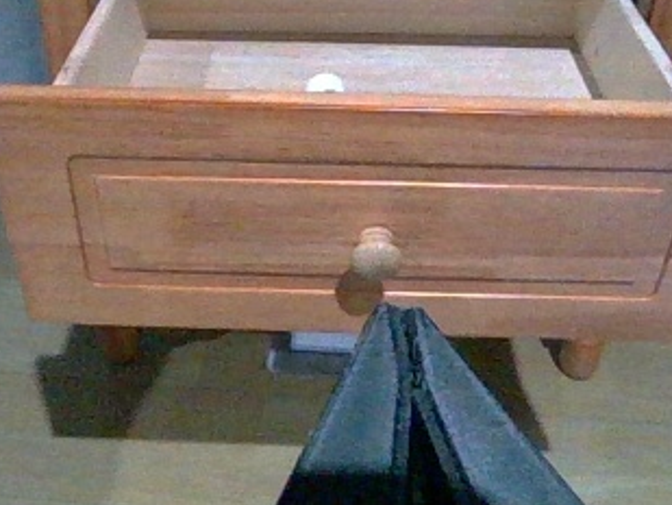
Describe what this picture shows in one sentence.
A dark gripper points toward the round knob of an open wooden drawer, which has a small white object inside.
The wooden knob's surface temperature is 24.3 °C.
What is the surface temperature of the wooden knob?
The wooden knob's surface temperature is 24.3 °C.
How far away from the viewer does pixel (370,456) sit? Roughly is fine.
About 0.08m
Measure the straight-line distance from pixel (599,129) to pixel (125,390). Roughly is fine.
About 0.51m
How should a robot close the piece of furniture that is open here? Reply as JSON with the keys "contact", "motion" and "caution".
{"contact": "the front panel or its round knob", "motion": "push gently and straight inward", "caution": "keep the gripper clear of the gap as it closes"}
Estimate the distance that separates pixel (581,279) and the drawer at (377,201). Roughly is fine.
About 0.12m
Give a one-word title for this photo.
Drawer
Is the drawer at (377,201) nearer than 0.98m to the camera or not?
Yes
